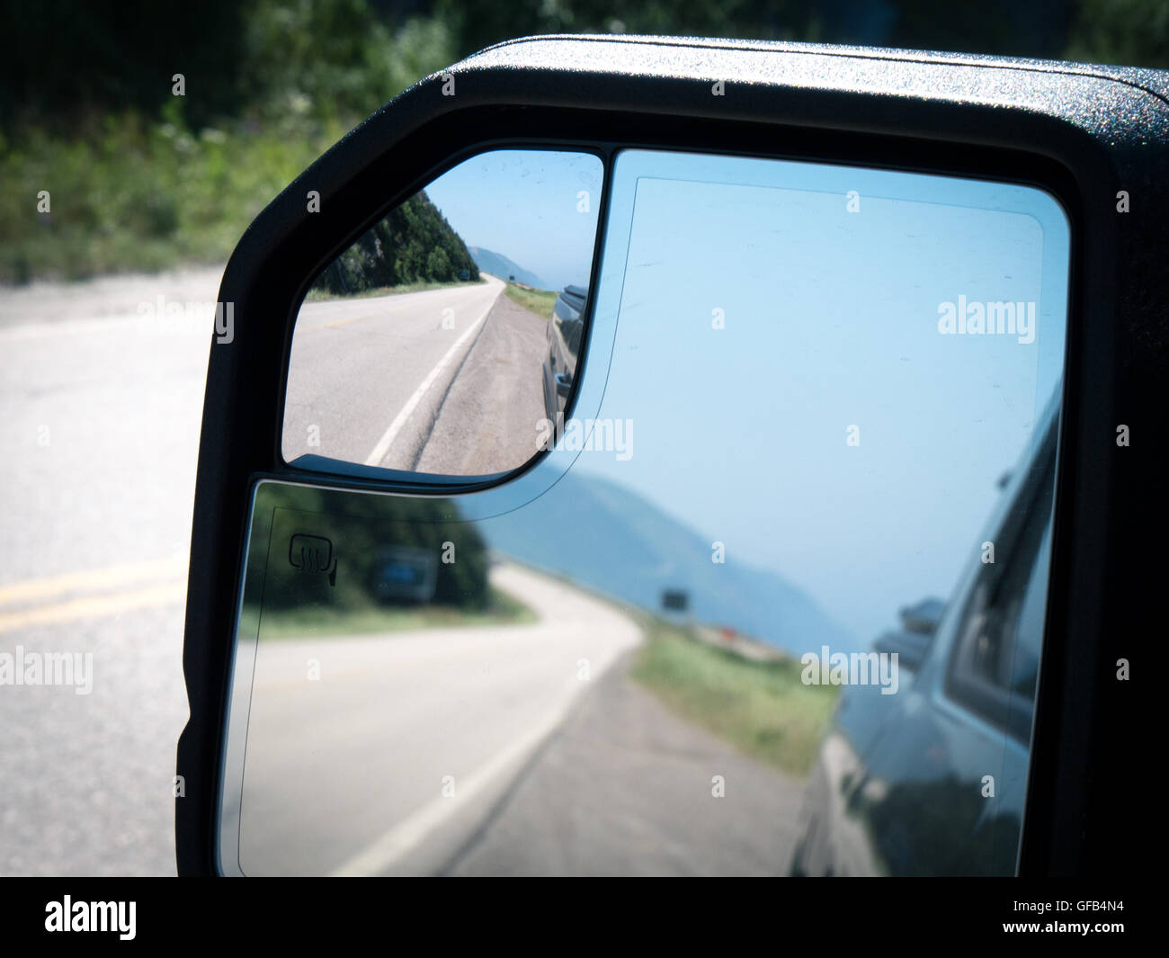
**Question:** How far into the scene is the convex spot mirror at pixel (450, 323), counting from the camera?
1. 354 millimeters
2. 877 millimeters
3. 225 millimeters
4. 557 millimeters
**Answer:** 1

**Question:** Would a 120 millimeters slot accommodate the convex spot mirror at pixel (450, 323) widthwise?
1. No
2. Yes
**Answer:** 2

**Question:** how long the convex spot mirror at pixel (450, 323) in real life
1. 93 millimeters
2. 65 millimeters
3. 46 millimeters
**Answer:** 1

